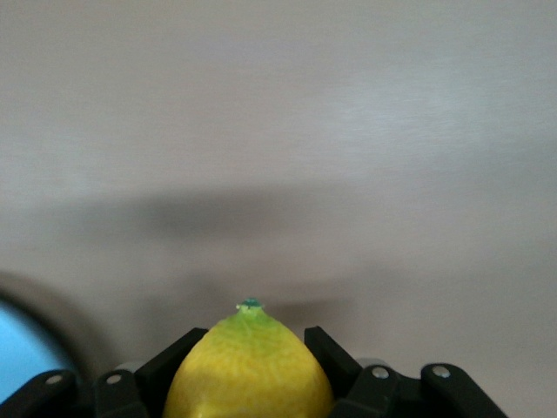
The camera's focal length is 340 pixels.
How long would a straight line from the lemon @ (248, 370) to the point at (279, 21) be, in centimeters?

It's about 17.8cm.

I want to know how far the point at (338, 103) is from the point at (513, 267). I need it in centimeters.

They're about 14.3cm apart.

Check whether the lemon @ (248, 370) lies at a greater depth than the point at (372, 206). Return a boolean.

false

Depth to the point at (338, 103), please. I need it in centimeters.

It's 19.3cm away.

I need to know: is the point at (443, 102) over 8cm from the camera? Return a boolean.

true

